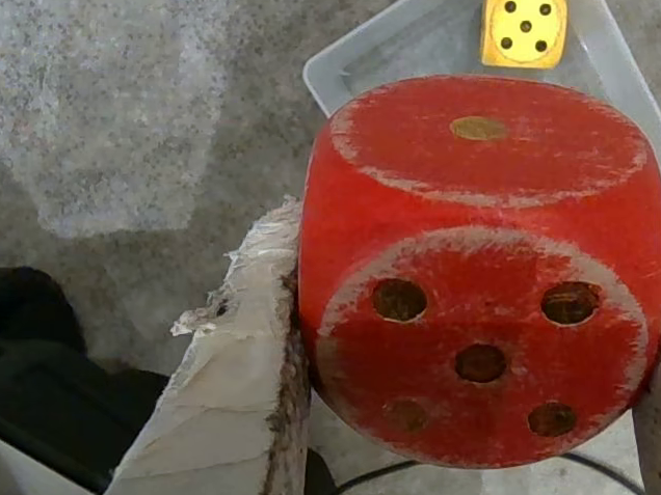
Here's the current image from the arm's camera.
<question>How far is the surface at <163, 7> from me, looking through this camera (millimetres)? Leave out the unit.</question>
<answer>501</answer>
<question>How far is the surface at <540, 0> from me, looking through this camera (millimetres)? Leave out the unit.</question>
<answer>408</answer>
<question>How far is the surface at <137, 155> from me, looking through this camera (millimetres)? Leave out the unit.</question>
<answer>533</answer>
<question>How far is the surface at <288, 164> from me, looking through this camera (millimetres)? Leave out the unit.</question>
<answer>516</answer>
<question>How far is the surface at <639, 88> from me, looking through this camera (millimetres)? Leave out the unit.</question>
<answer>397</answer>
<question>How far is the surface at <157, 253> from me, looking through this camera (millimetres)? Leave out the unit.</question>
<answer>553</answer>
